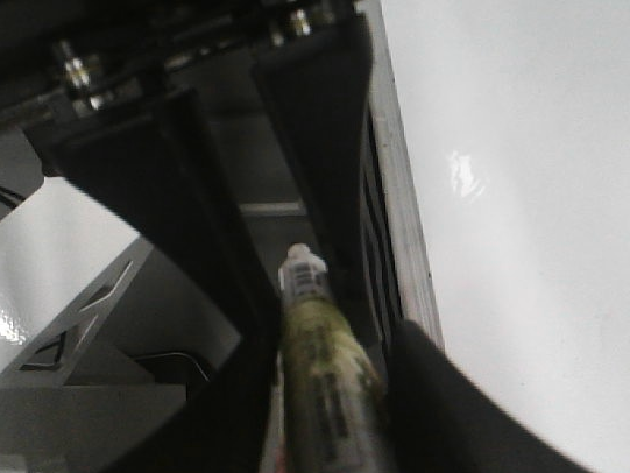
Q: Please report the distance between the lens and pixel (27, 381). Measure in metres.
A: 0.523
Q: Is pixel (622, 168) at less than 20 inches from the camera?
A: yes
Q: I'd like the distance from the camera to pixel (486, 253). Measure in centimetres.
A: 30.7
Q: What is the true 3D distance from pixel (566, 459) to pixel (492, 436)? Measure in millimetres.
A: 9
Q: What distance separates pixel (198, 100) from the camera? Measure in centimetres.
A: 9.5
